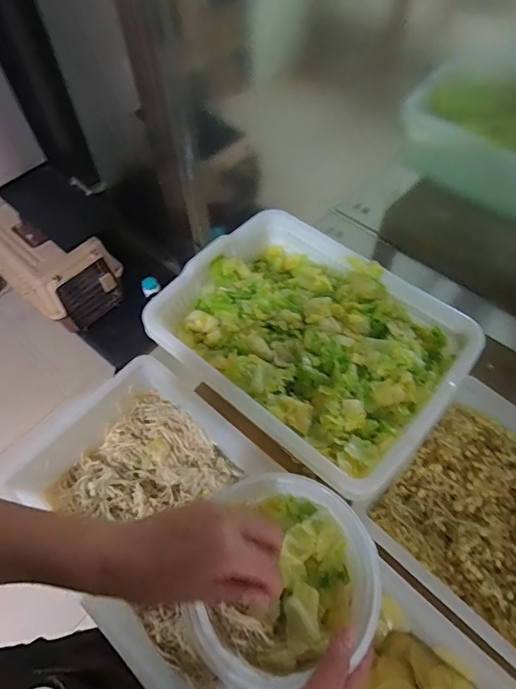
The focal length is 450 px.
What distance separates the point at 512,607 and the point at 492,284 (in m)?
0.716

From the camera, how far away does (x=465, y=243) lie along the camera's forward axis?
105.2cm

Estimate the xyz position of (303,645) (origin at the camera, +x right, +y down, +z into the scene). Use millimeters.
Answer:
(38, 251, 373)

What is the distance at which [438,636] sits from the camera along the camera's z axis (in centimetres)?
54.2

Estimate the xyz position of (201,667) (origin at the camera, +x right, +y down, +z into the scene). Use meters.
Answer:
(-0.071, 0.403, 0.558)

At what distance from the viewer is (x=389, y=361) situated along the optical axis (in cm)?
63.2

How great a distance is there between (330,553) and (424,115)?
93.1 centimetres

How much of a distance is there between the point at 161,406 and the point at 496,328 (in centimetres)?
139.0

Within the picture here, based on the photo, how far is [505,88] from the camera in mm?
897

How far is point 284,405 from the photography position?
2.028 feet

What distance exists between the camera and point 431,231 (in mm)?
1070

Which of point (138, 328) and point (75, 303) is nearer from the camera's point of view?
point (75, 303)

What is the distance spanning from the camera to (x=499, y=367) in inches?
30.38

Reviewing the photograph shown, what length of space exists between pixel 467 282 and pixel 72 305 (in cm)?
140.4

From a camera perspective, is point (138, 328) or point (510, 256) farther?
point (138, 328)

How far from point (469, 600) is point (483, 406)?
0.880 feet

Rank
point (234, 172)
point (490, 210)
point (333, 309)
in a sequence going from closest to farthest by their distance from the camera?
1. point (333, 309)
2. point (490, 210)
3. point (234, 172)

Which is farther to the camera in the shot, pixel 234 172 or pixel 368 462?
pixel 234 172

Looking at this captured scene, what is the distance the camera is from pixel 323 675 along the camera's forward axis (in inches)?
13.34

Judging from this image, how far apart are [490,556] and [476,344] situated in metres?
0.282

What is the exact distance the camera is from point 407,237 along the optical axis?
109.3cm

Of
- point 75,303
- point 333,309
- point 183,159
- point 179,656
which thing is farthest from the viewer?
point 75,303

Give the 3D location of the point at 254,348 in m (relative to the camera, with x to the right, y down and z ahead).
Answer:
(-0.005, 0.006, 0.675)
